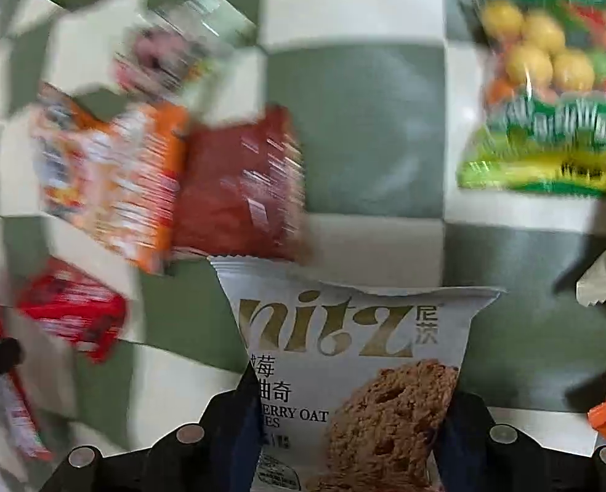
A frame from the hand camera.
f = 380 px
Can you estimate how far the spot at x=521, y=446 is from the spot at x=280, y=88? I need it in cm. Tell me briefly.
Straight line: 13.4 cm.
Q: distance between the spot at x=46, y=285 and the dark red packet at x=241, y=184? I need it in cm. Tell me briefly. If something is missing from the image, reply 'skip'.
Estimated: 13.4 cm.
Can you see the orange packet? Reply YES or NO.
YES
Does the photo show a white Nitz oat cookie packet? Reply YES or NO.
YES
